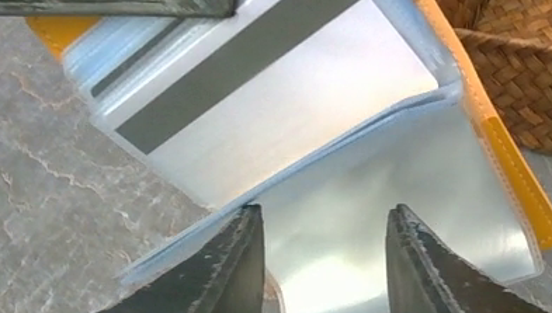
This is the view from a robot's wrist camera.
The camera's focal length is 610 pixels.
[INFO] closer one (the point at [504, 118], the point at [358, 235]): the point at [358, 235]
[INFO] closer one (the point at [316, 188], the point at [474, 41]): the point at [316, 188]
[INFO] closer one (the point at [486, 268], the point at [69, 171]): the point at [486, 268]
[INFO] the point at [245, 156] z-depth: 18.6 cm
